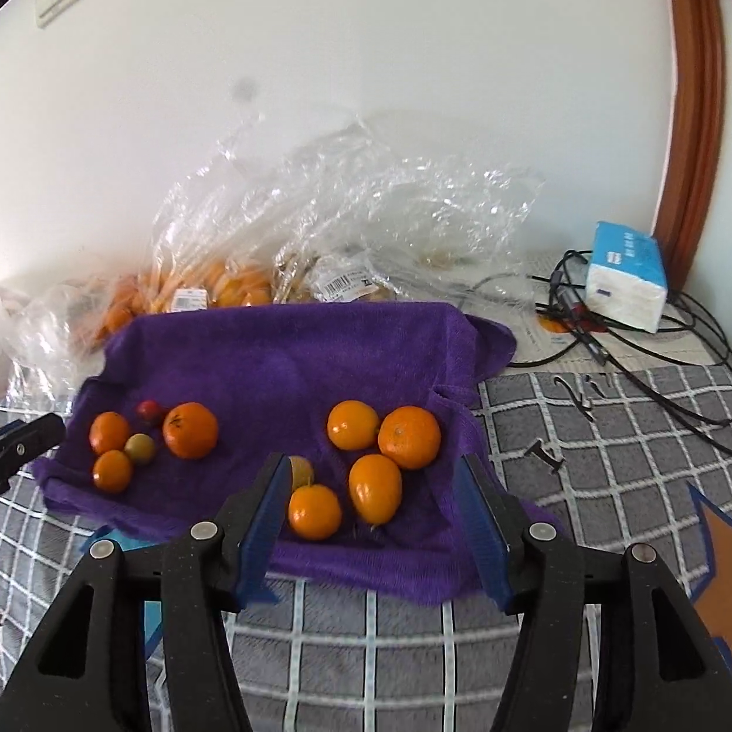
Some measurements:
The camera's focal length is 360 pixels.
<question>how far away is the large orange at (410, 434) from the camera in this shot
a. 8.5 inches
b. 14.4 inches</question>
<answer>a</answer>
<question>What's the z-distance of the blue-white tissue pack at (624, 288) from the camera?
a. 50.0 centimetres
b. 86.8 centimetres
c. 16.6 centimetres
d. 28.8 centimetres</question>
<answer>d</answer>
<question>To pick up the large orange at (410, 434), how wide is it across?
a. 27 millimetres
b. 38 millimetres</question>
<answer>b</answer>
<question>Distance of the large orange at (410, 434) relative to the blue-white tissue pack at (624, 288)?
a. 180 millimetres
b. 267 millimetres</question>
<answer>b</answer>
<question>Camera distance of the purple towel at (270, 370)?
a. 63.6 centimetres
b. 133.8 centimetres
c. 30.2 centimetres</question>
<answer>c</answer>
